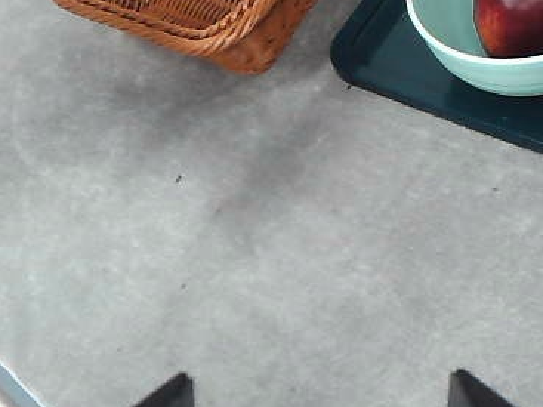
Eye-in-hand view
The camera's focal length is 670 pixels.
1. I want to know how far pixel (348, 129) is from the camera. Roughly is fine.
0.39 metres.
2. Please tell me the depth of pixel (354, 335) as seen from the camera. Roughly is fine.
0.33 metres.
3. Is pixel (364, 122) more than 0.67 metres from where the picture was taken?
No.
